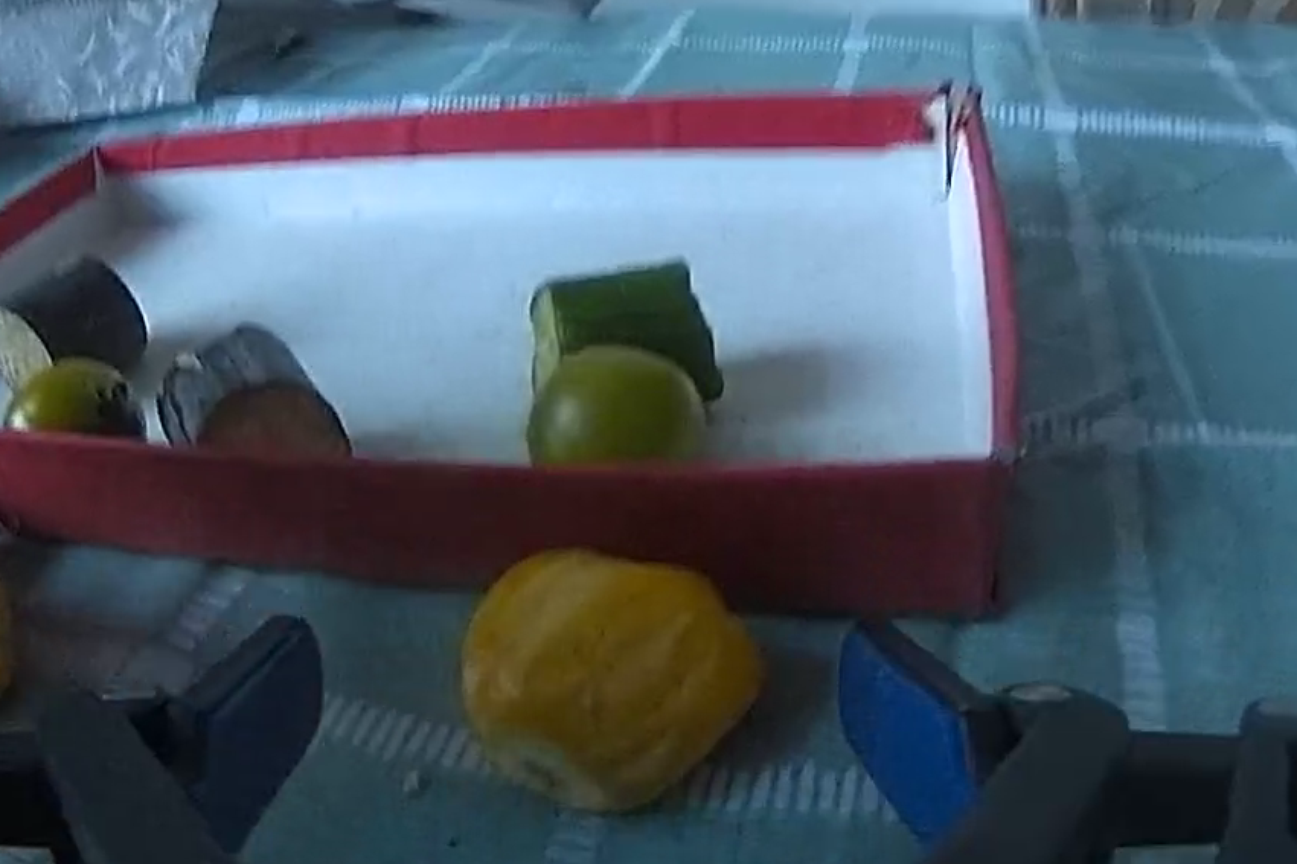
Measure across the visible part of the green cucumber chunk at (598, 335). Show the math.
Actual size: about 3.8 cm
Endpoints: (533, 337), (711, 333)
Apparent size = sqrt((711 - 533)^2 + (337 - 333)^2) = 178 px
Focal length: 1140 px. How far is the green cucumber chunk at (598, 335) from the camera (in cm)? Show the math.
Depth = focal length * actual size / apparent size = 1140 * 3.8 / 178 = 24.3 cm
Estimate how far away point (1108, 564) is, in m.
0.194
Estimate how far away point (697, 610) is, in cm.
17.2
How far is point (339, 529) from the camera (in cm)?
20.7
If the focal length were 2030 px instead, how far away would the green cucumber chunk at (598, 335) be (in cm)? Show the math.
Depth = focal length * actual size / apparent size = 2030 * 3.8 / 178 = 43.3 cm
